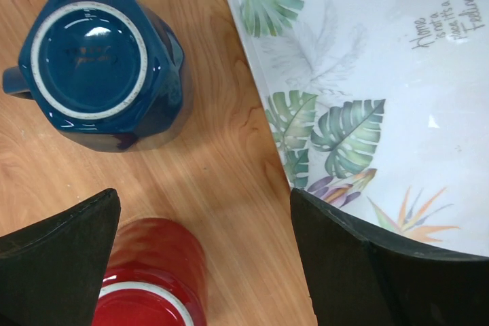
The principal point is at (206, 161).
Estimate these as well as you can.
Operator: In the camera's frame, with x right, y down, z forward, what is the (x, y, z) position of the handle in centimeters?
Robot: (-11.0, -4.2, 16.7)
